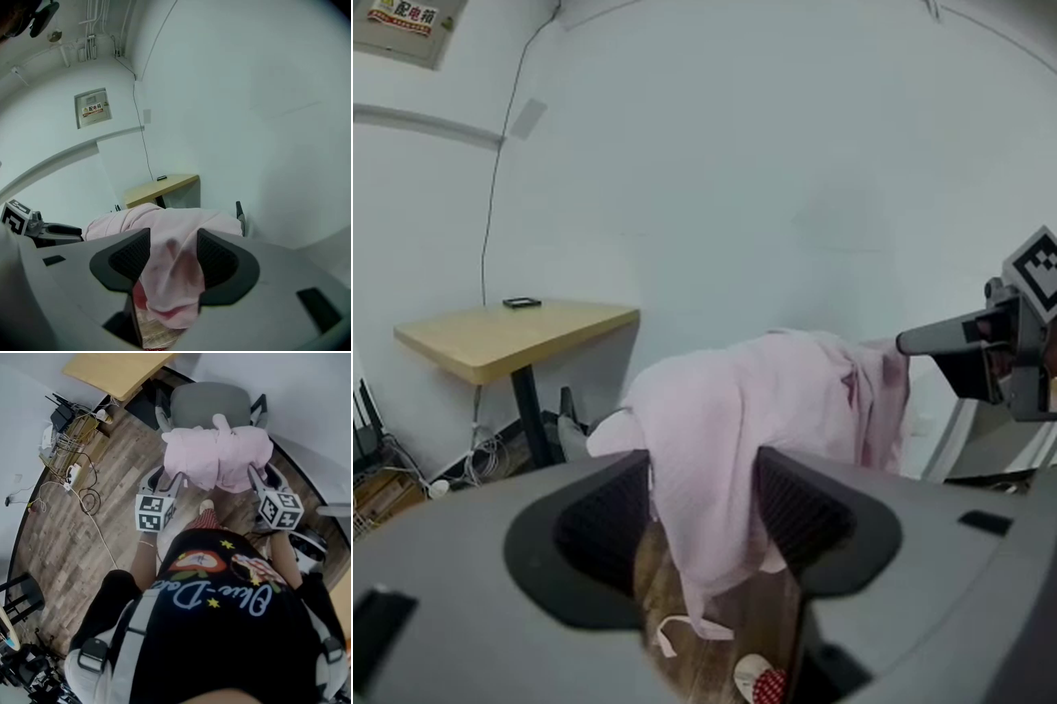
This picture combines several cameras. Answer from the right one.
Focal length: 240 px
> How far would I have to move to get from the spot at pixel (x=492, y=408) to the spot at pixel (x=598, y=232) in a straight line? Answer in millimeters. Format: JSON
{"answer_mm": 1149}
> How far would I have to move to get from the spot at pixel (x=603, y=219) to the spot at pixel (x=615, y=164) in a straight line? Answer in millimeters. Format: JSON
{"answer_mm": 206}
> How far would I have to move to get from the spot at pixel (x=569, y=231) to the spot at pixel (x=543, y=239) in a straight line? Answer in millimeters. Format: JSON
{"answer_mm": 139}
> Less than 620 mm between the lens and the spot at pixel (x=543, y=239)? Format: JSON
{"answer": false}
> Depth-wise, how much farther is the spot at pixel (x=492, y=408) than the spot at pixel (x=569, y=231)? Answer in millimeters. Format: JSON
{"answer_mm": 295}
